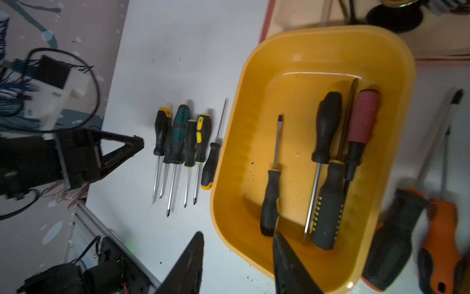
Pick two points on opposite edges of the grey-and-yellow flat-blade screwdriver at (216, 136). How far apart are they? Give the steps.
Real size ≈ 15.1 cm
Opposite edges: (204, 189), (226, 98)
Size in pixels = √((226 - 204)² + (189 - 98)²) = 94 px
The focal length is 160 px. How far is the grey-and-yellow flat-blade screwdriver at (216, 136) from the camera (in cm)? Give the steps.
Distance = focal length · real size / size in pixels = 160 · 15.1 / 94 = 25.7 cm
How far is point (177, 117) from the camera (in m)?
0.303
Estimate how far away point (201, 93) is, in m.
0.324
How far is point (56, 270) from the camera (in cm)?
30.0
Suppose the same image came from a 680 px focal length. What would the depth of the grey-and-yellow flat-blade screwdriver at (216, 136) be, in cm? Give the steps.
Distance = focal length · real size / size in pixels = 680 · 15.1 / 94 = 109.2 cm
